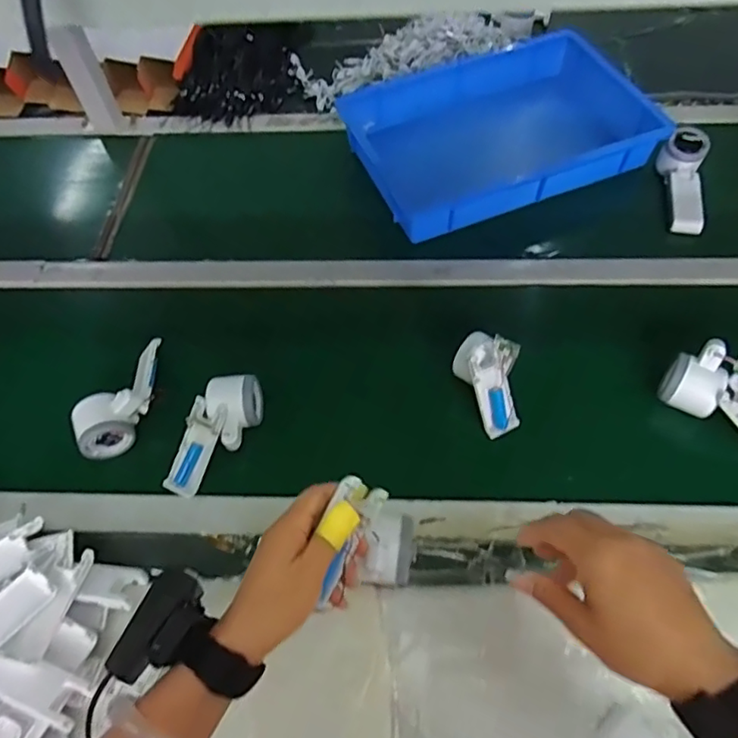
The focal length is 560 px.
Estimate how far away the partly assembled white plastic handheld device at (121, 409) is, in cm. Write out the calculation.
Edges: (71, 419), (161, 342)
Physical size ≈ 13.9 cm
Size in the image = √((161 − 71)² + (419 − 342)²) = 118 px
Distance = focal length × physical size / size in the image = 560 × 13.9 / 118 = 66.0 cm
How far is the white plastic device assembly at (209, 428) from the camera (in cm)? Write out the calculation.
Edges: (256, 377), (162, 486)
Physical size ≈ 16.2 cm
Size in the image = √((256 − 162)² + (486 − 377)²) = 144 px
Distance = focal length × physical size / size in the image = 560 × 16.2 / 144 = 63.0 cm
